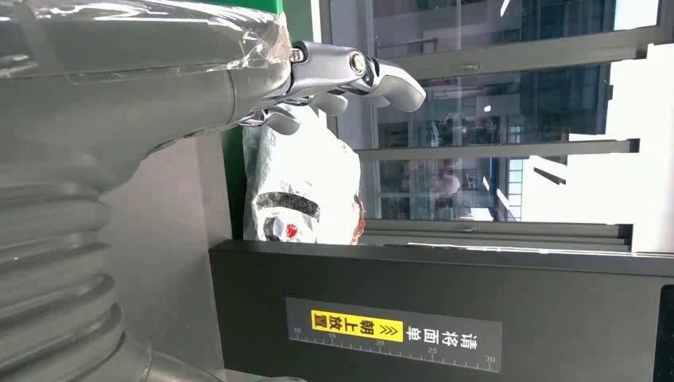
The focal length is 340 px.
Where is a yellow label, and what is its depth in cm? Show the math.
Pixel: (328, 321)
Edge pixels: (310, 319), (402, 332)
Span in pixels = √((402 − 310)² + (332 − 319)²) = 93 px
Real span ≈ 9.3 cm
Distance from the camera = focal length × real span / span in pixels = 340 × 9.3 / 93 = 34.0 cm
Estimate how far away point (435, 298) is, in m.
0.302
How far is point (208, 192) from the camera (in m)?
0.376
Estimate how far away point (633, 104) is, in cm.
179.6
